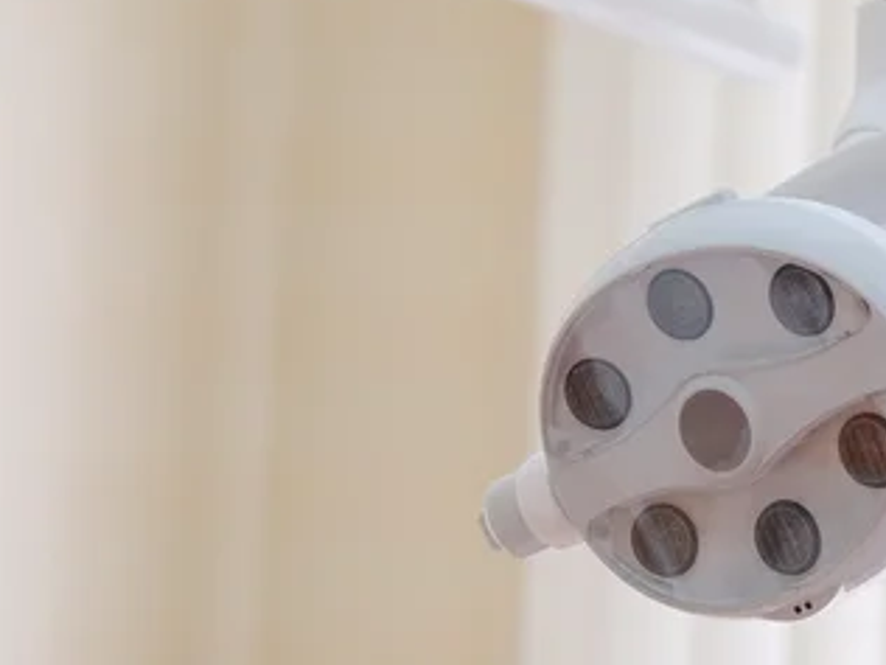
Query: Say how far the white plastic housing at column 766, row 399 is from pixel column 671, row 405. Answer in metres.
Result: roughly 0.05 m
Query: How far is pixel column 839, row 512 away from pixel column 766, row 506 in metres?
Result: roughly 0.04 m
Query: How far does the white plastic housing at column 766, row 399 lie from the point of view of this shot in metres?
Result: roughly 1.55 m
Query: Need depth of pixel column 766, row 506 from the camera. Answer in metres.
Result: roughly 1.56 m
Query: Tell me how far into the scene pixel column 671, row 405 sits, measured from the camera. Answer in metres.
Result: roughly 1.58 m
